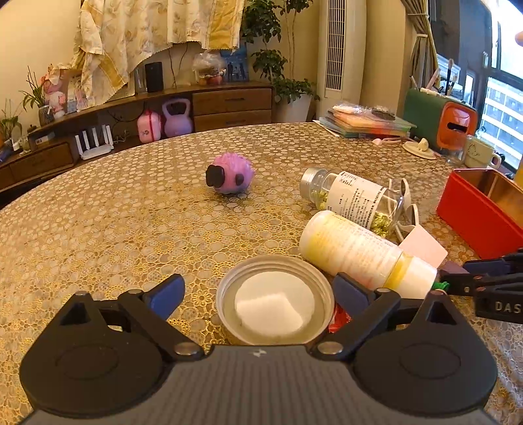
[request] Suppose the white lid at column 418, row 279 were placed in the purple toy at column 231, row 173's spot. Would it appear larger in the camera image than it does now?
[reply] no
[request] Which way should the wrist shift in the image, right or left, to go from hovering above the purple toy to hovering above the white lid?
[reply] right
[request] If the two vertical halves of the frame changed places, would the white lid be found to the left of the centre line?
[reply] yes
